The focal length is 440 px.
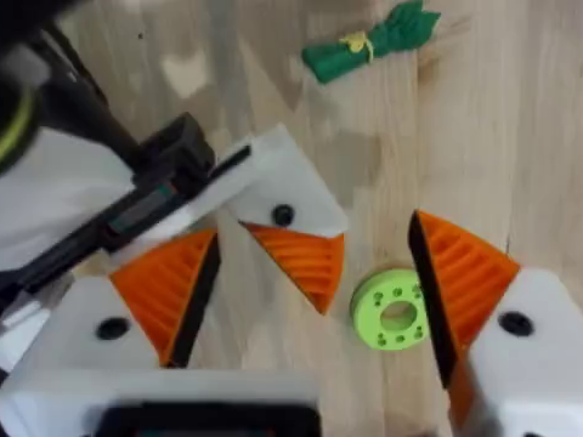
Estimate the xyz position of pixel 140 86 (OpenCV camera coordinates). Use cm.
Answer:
(-11.5, -10.1, 34.0)

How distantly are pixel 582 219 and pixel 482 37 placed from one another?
0.219 m

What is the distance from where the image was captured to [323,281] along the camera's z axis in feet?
0.734

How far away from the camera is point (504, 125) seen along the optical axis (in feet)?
1.279

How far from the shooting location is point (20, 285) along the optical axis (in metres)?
0.184

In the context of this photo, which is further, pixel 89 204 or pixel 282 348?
pixel 282 348

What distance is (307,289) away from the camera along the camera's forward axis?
22.5 centimetres

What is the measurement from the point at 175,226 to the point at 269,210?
0.041m

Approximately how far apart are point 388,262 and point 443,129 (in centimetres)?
13.6

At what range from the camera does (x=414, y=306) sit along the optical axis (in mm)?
440

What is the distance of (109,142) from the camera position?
0.172 metres

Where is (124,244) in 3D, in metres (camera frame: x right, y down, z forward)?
(-0.066, 0.010, 0.177)

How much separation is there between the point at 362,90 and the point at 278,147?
20.7 centimetres

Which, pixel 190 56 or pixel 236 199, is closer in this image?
pixel 236 199

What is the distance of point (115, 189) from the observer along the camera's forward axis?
16.2 centimetres

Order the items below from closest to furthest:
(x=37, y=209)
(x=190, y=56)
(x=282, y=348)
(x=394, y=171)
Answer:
(x=37, y=209) < (x=190, y=56) < (x=394, y=171) < (x=282, y=348)

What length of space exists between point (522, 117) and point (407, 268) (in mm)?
174

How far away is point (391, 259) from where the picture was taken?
1.413 ft

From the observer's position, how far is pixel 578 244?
0.452 meters

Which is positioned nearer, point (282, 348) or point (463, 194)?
point (463, 194)

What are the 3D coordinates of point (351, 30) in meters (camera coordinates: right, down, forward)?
(0.047, -0.146, 0.342)

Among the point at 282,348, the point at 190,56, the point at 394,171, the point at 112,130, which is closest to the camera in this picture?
the point at 112,130

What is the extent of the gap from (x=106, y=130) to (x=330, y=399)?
416 mm
